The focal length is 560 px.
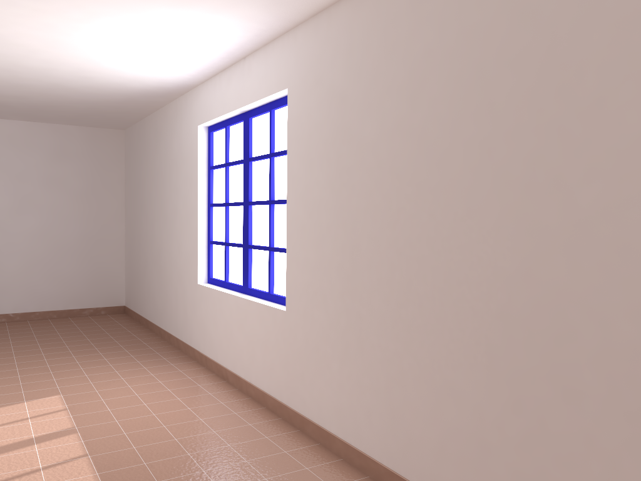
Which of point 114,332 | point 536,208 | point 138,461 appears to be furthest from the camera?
point 114,332

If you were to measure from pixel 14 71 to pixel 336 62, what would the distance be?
303cm

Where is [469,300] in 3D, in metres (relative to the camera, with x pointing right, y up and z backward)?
(0.60, -0.24, -2.25)

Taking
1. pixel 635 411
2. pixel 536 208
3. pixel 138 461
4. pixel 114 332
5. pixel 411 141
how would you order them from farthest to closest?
pixel 114 332, pixel 138 461, pixel 411 141, pixel 536 208, pixel 635 411

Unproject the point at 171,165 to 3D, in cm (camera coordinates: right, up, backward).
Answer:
(-154, 77, -573)

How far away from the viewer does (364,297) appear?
2865mm

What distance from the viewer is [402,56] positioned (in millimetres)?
2583

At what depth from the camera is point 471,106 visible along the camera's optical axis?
7.30 feet

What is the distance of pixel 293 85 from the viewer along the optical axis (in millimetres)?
3488

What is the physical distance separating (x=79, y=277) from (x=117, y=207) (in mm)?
1048

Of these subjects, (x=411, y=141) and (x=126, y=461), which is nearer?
(x=411, y=141)

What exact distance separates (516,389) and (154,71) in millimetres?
3751

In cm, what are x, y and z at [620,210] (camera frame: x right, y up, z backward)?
(92, 9, -171)

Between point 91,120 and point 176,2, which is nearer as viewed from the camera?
point 176,2

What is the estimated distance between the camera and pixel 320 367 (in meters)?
3.24

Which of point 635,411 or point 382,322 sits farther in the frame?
point 382,322

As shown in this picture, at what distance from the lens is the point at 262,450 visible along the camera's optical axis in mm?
3127

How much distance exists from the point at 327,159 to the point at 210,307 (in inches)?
85.3

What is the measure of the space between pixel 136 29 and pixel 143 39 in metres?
0.19

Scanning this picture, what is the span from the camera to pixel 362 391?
289 cm

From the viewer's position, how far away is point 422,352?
2.49 m

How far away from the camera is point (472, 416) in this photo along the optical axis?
2.24 metres

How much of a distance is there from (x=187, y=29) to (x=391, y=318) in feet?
7.37
